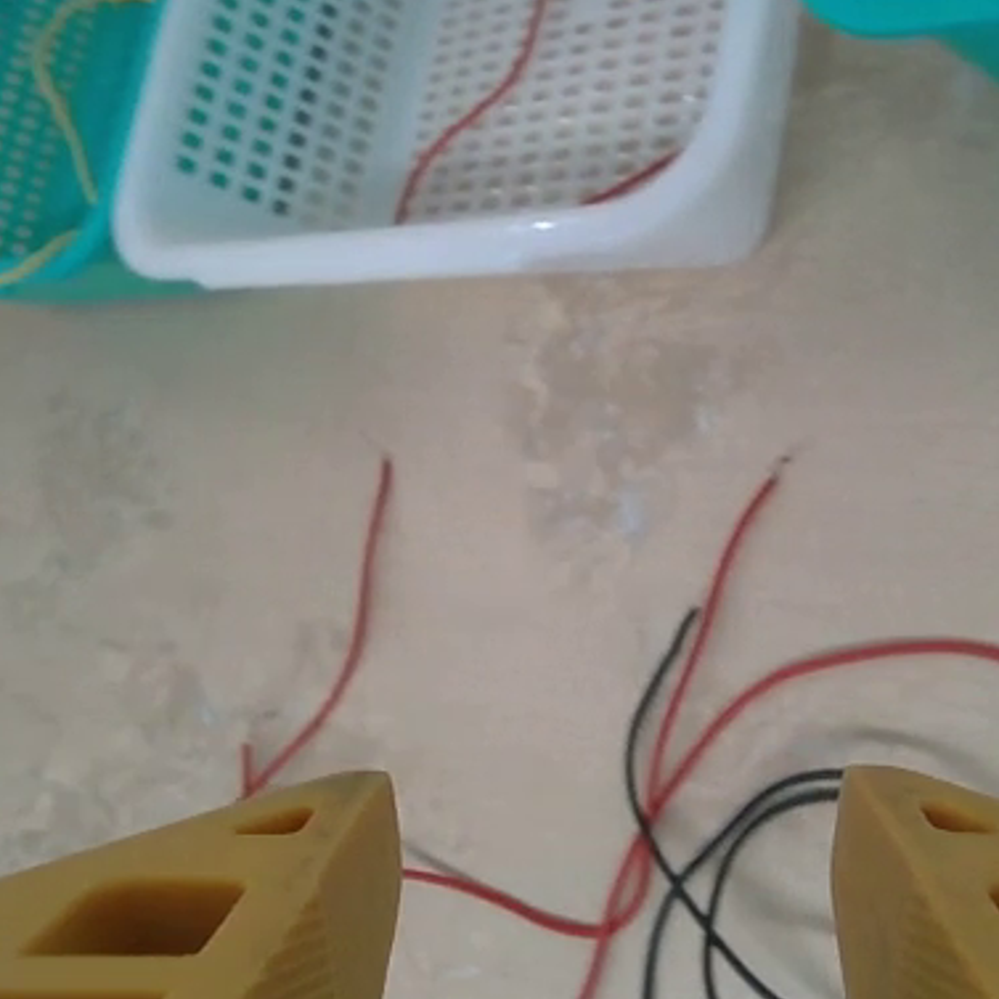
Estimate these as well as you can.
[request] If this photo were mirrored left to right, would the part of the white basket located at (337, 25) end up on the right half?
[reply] Yes.
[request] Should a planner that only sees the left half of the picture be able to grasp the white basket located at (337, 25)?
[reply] Yes.
